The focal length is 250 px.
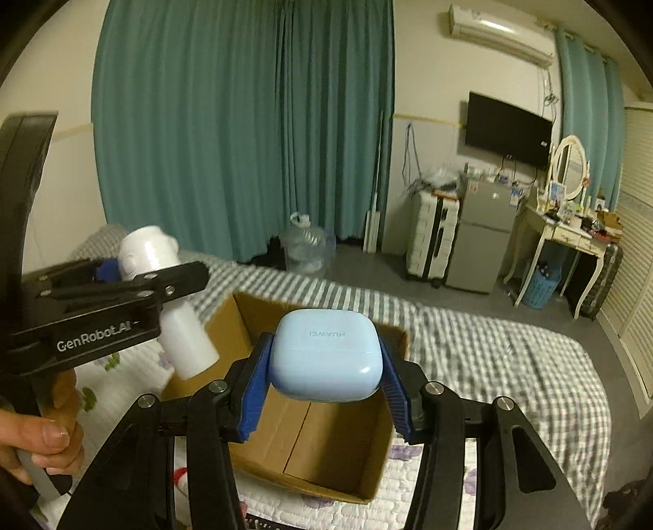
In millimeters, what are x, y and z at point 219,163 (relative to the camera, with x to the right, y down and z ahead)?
(-634, -653, 1289)

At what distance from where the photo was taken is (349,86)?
1.546 meters

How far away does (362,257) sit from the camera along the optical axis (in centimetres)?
207.4

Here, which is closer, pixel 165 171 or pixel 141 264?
pixel 141 264

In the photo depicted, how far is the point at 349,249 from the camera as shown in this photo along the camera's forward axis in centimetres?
218.7

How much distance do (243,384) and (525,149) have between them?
211.3 centimetres

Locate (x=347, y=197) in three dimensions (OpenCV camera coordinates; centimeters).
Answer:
(16.9, -63.3, 203.2)

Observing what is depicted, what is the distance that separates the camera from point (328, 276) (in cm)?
182.1

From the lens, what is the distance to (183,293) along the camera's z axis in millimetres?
118

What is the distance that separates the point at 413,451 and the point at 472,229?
1.522 m

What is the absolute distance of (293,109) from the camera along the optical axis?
1752 mm

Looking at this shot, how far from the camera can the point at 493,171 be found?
55.27 inches

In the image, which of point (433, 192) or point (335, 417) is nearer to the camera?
point (335, 417)

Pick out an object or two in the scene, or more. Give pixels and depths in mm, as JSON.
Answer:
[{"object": "light blue earbud case", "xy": [327, 356], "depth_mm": 92}, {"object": "floral quilt", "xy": [406, 469], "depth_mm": 220}]

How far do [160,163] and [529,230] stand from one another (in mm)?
2403

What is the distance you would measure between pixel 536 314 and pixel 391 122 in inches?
71.08

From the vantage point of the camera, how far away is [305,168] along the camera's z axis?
79.52 inches
